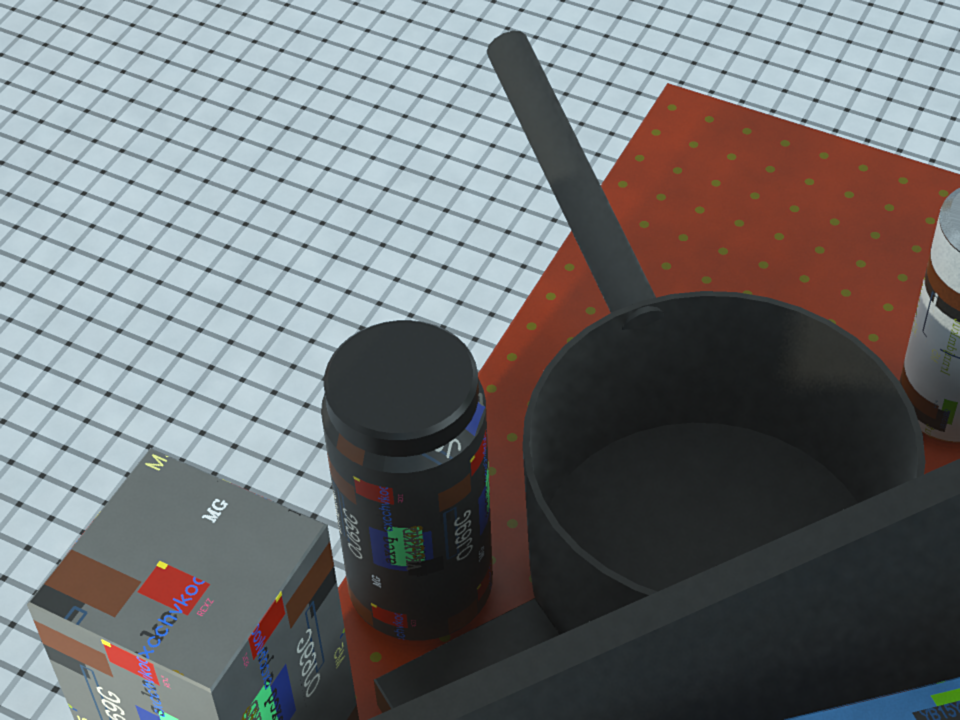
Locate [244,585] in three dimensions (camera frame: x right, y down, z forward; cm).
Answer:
(-7.6, 7.3, 58.4)

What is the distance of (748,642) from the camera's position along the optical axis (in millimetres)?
669

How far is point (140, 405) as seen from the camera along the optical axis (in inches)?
73.42

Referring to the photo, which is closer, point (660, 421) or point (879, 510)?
point (879, 510)

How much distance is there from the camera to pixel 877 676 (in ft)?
2.458

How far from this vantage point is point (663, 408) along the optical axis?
2.892 feet

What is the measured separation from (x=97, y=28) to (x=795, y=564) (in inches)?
69.91

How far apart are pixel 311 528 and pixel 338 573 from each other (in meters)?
1.143

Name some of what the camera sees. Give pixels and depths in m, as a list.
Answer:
- pot (682, 409): 0.884 m

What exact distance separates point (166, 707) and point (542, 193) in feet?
4.911

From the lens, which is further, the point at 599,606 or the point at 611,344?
the point at 611,344

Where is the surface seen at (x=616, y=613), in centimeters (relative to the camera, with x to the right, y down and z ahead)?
(4.8, 8.8, 63.2)

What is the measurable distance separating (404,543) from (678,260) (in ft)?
0.931

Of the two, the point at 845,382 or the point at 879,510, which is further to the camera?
the point at 845,382

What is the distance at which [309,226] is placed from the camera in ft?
6.631

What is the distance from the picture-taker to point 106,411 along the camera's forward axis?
186.1 centimetres

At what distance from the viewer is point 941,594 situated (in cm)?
71.9

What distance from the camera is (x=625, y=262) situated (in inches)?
32.80
